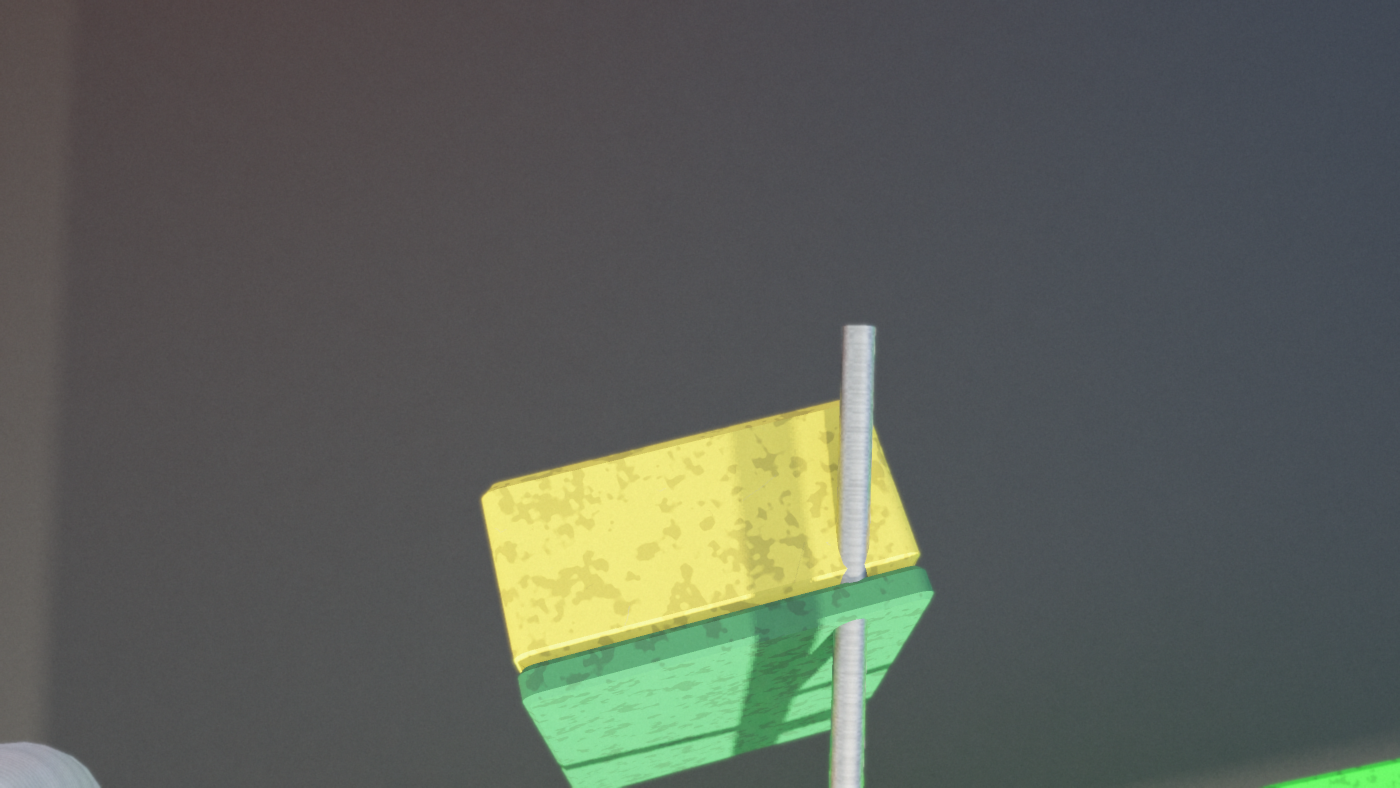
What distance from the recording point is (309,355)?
1512 millimetres

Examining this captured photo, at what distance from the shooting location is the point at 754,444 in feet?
0.703

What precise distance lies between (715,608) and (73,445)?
1.461 metres

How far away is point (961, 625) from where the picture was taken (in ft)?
4.504

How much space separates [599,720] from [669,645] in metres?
0.032

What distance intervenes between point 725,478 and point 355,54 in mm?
1667

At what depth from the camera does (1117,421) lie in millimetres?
1488

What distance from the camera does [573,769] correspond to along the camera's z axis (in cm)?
25.6

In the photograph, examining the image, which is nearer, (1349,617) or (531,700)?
(531,700)

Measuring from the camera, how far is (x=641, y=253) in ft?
5.200

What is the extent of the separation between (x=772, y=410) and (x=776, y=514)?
1282 mm

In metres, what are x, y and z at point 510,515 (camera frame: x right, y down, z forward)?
(-0.032, 0.021, 0.208)

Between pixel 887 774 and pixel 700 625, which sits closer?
pixel 700 625

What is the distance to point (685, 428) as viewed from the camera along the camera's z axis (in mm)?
1476

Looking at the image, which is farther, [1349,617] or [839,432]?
[1349,617]

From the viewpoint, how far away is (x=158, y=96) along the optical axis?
5.535 ft

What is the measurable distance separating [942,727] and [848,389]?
3.930 feet

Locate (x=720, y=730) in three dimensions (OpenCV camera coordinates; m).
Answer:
(0.004, 0.072, 0.261)

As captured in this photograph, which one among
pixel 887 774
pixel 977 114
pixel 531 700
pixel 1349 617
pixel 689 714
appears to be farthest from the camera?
pixel 977 114

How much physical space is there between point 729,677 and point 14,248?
1642 mm

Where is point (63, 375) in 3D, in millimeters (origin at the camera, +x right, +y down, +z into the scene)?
(-782, -23, 1495)

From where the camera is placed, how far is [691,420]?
4.857 feet

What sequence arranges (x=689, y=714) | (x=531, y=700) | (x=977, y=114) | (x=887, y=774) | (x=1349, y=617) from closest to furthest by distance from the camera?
(x=531, y=700) → (x=689, y=714) → (x=887, y=774) → (x=1349, y=617) → (x=977, y=114)
